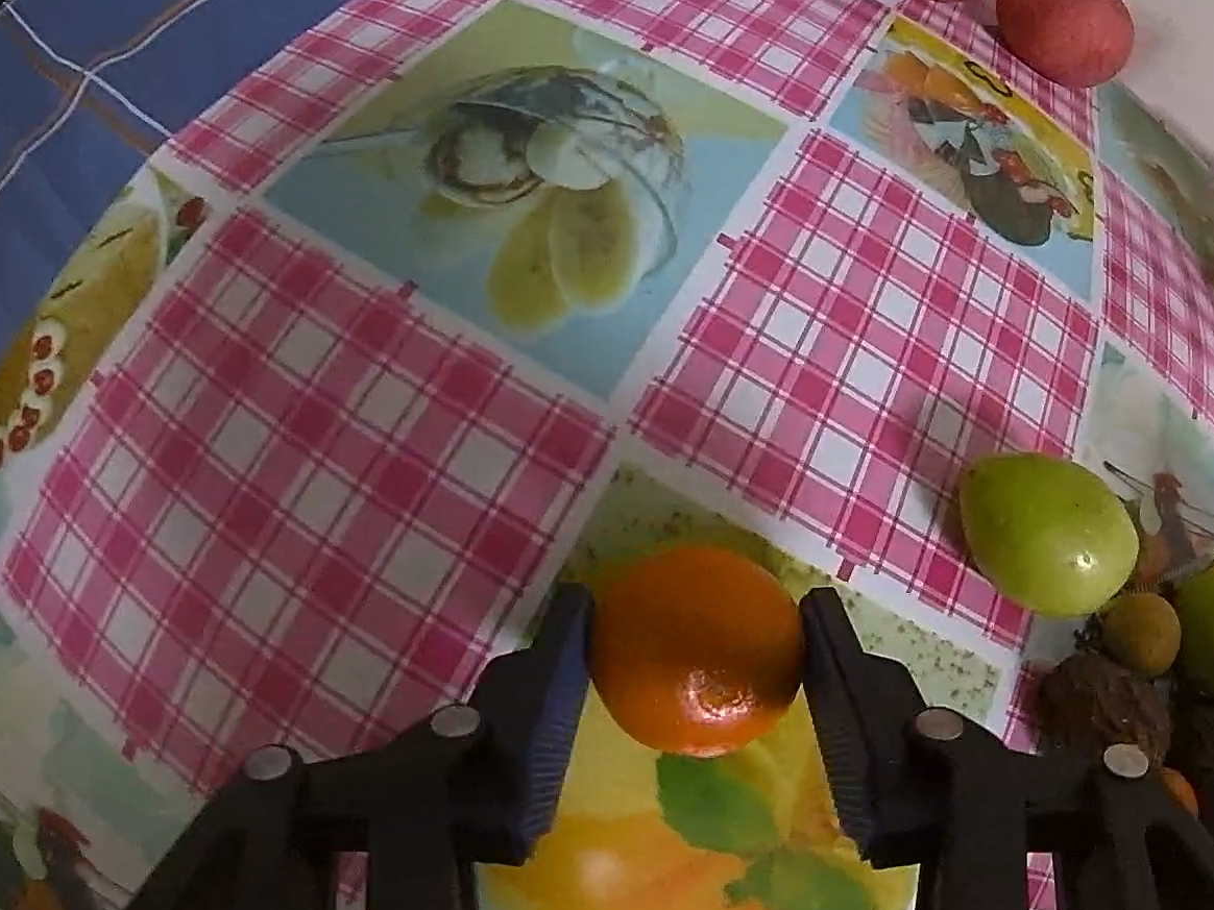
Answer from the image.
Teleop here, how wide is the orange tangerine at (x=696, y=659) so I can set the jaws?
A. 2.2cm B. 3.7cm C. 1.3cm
B
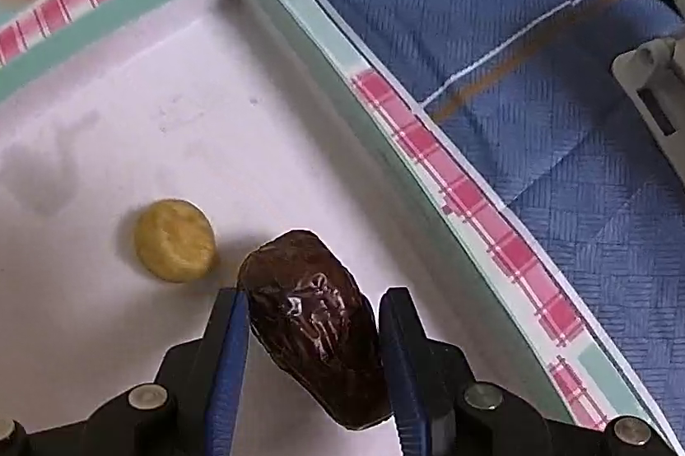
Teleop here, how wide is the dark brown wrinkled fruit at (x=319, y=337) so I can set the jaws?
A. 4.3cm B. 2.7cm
B
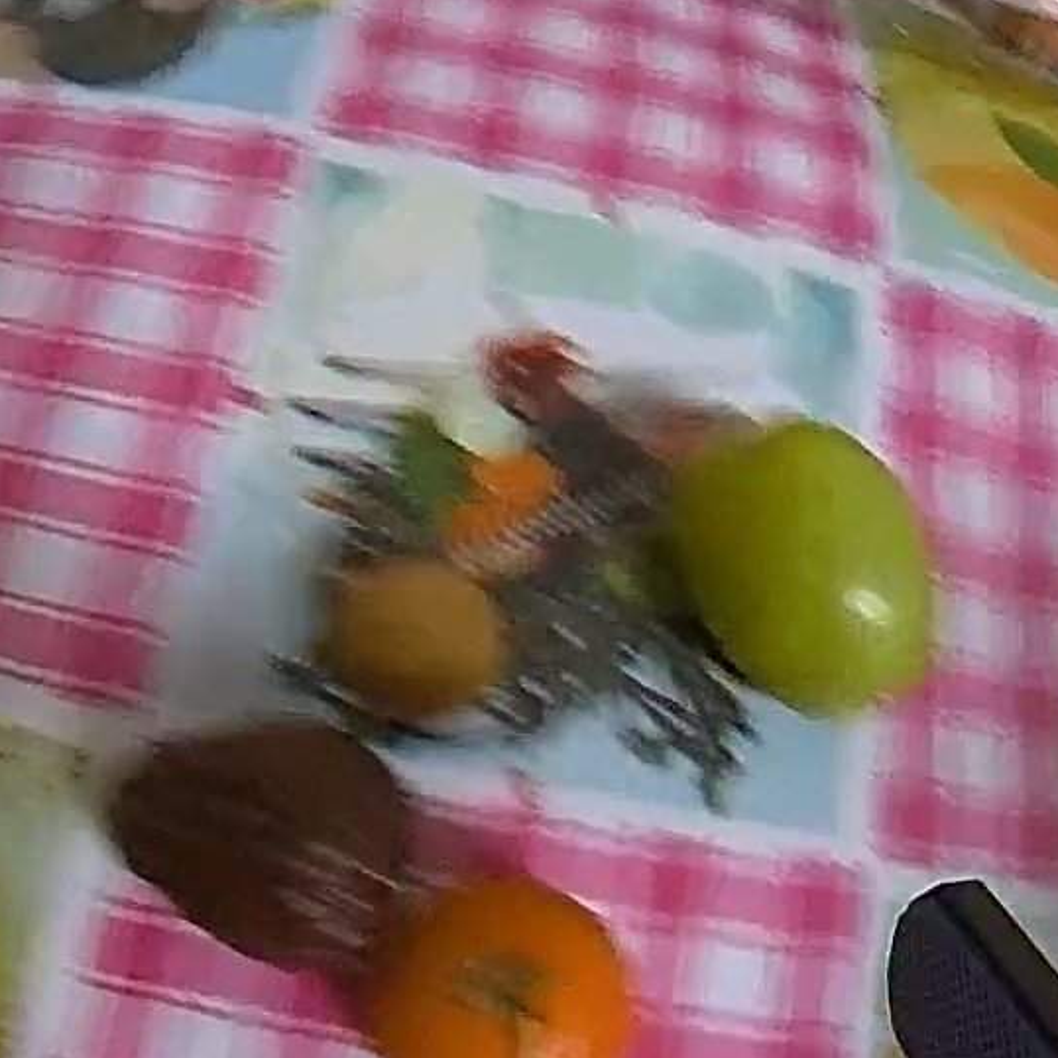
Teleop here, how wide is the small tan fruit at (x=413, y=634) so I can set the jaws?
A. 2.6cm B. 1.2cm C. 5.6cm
A
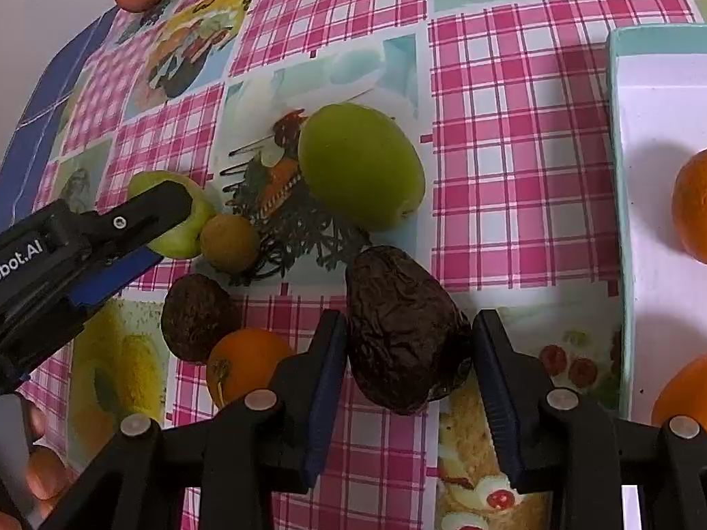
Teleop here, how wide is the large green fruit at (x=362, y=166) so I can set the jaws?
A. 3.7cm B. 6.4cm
A
